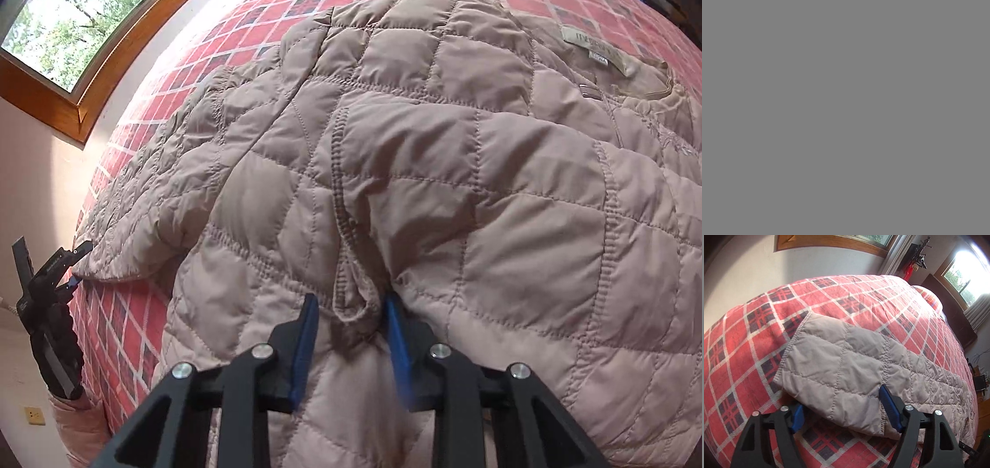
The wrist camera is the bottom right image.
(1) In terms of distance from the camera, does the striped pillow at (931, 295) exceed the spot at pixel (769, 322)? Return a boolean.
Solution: True
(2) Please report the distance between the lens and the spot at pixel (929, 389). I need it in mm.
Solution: It's roughly 143mm from the lens.
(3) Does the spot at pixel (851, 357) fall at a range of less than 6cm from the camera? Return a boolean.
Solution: False
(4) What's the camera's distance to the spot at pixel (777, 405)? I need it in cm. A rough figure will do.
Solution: 9cm.
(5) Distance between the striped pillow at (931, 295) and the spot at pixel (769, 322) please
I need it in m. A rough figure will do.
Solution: Close to 1.51m.
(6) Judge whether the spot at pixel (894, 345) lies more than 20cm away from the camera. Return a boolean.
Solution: False
